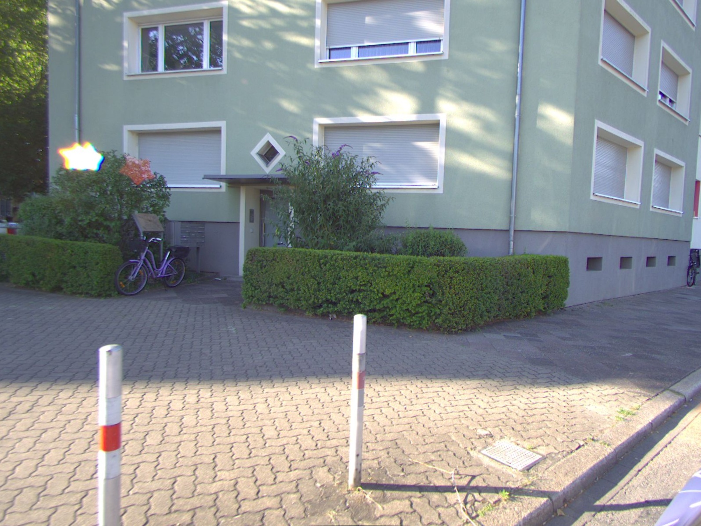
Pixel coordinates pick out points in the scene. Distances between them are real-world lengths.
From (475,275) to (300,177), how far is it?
3.67 m

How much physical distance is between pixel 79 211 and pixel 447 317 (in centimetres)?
740

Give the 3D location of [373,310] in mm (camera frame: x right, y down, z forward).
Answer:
(357, 708, 6695)

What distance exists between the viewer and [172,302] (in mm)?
7813

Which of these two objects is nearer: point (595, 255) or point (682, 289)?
point (595, 255)

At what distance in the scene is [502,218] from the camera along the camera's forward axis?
30.9ft

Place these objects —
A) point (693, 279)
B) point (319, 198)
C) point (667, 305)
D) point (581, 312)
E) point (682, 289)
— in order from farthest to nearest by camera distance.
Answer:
point (693, 279), point (682, 289), point (667, 305), point (581, 312), point (319, 198)

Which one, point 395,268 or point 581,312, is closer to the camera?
point 395,268

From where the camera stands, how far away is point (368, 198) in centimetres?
830

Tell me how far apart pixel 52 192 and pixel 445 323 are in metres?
8.33

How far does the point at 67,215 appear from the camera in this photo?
28.7 ft

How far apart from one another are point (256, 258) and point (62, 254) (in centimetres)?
391

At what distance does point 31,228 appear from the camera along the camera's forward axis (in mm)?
9702

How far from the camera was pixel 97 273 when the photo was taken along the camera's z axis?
26.2ft

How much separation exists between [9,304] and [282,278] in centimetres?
434

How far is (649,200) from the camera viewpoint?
11.9 meters

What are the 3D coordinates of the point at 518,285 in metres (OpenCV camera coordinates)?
(2.91, 0.38, 7.47)

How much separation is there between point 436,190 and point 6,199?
17.6m

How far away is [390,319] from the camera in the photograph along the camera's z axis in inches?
264

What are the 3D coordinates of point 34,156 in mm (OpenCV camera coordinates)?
(-12477, -4053, 17398)

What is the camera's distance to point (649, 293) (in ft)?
38.8

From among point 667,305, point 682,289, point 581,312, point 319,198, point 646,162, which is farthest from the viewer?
point 682,289

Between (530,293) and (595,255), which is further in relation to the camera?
(595,255)
